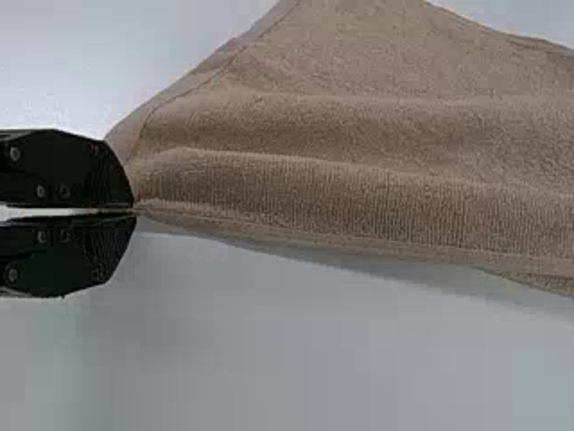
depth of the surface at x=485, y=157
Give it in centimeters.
about 22.5 centimeters
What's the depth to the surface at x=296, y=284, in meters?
about 0.201 meters
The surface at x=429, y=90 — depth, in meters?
about 0.244 meters
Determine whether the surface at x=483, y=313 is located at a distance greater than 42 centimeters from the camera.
no
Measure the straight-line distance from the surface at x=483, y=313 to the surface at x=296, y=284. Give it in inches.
about 3.8 inches
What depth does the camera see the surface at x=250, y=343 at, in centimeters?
about 18.4 centimeters
